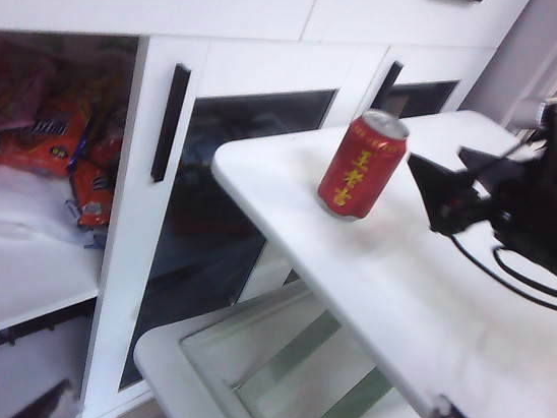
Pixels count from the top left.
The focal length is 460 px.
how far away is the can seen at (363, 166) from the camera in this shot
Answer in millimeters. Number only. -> 467
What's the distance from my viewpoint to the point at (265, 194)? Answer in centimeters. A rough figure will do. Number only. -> 50
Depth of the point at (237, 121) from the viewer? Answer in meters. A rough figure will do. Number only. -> 0.59
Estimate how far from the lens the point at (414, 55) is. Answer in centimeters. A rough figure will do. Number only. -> 75
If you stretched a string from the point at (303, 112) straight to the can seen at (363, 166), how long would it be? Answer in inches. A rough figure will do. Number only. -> 9
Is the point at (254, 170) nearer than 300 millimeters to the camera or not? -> Nope.
